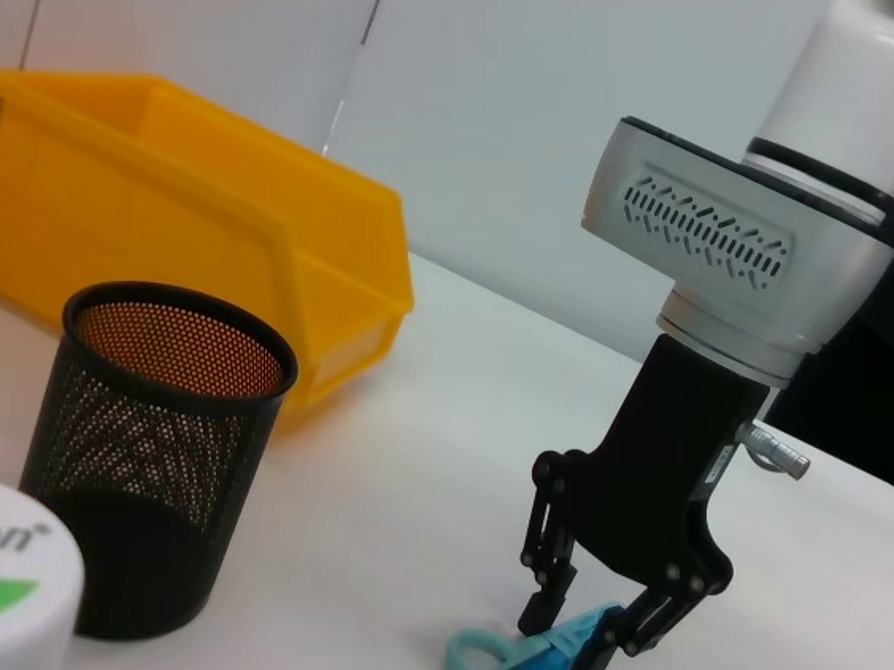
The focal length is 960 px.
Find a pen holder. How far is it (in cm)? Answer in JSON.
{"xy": [153, 458], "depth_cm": 32.5}
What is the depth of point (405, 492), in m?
0.508
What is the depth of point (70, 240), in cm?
50.6
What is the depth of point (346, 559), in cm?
43.8
